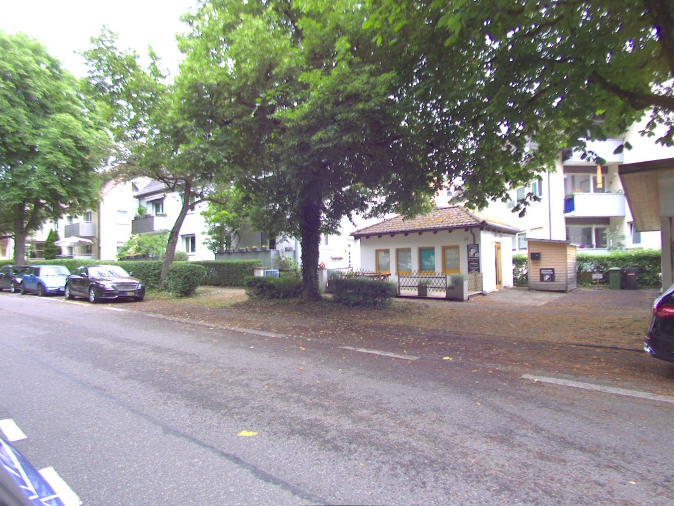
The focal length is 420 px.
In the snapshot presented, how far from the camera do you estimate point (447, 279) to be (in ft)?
58.6

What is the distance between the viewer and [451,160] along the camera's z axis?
1252 cm

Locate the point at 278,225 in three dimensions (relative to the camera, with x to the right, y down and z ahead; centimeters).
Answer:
(-200, -92, 1442)

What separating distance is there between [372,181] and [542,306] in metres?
6.42

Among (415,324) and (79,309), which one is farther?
(79,309)

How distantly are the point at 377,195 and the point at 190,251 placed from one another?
717 inches

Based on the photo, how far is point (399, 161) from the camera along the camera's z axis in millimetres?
11825

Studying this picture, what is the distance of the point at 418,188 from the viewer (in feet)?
44.0

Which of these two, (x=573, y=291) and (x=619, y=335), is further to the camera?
(x=573, y=291)

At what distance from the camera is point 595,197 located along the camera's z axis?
68.7 ft

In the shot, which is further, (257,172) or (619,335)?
(257,172)

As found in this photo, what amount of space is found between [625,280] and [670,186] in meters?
8.32

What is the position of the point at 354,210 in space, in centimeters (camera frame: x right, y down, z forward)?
(54, -129, 1312)

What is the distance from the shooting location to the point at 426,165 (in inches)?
532

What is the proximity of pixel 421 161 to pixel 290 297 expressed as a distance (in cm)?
613

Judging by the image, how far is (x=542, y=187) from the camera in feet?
74.9

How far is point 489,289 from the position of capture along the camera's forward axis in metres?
17.3

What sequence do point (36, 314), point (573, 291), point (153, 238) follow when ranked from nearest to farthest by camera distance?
point (36, 314) < point (573, 291) < point (153, 238)

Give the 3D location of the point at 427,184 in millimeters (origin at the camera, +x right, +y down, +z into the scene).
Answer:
(2756, -2027, 12640)

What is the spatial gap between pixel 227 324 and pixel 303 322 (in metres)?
1.85

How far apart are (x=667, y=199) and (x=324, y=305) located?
9.88 m

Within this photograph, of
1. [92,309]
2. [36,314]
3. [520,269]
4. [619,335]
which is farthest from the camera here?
[520,269]

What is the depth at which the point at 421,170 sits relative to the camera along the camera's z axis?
13303 millimetres
